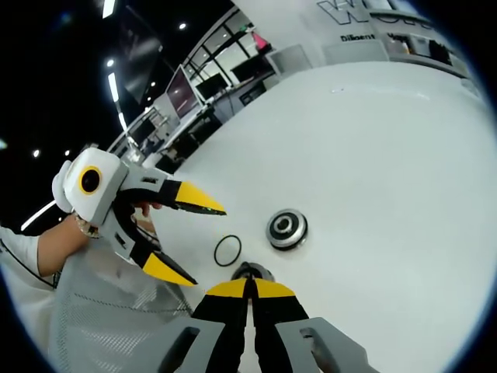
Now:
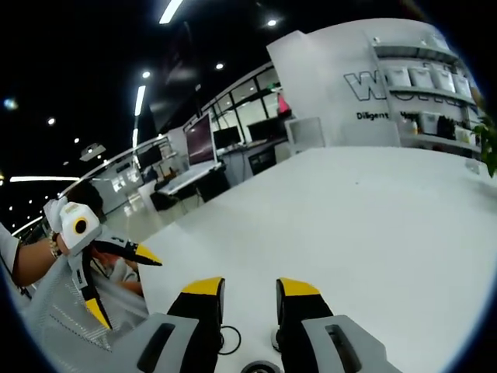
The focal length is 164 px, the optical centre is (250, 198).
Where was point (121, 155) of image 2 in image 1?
[115, 142]
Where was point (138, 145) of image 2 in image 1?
[128, 126]
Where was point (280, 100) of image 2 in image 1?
[257, 38]
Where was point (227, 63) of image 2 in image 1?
[189, 21]
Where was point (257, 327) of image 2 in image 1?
[256, 229]
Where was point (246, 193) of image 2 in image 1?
[237, 124]
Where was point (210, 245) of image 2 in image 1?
[209, 174]
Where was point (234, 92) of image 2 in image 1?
[207, 44]
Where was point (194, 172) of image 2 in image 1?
[184, 121]
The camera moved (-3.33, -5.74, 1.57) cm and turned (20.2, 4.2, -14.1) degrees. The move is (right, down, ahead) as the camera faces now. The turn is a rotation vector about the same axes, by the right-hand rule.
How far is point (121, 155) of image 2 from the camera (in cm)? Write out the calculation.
In image 1: (115, 142)
Lens distortion: too large to triangulate
Depth ≈ 367.4 cm
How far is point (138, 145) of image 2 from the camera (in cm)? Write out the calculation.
In image 1: (128, 126)
Lens distortion: too large to triangulate
Depth ≈ 401.2 cm
